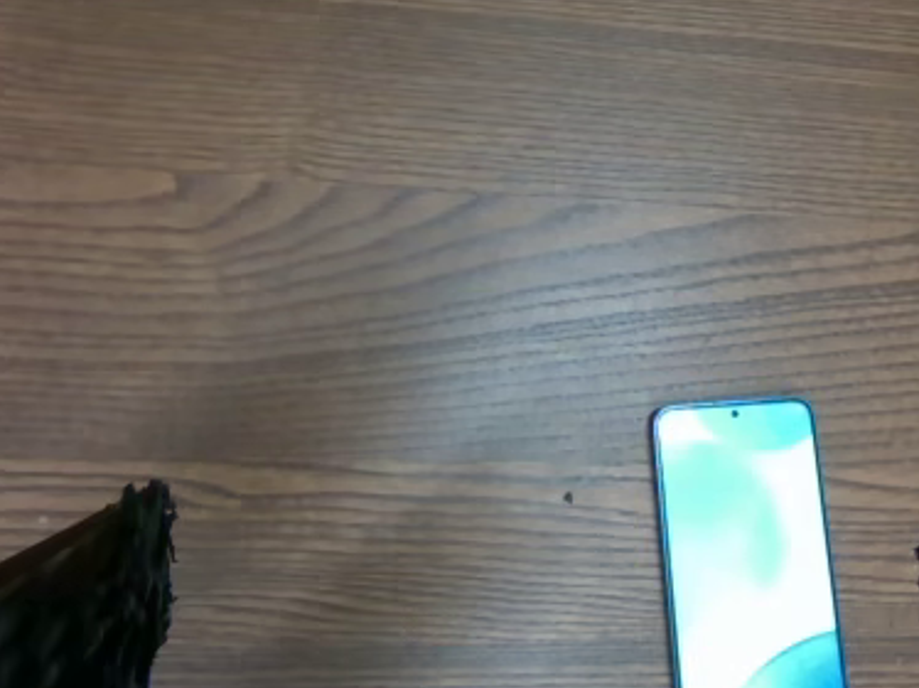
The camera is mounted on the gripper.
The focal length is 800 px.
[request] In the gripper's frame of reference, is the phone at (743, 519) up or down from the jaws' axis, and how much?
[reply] Move the gripper 18.0cm down.
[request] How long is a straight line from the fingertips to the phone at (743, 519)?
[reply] It's 27.6cm.
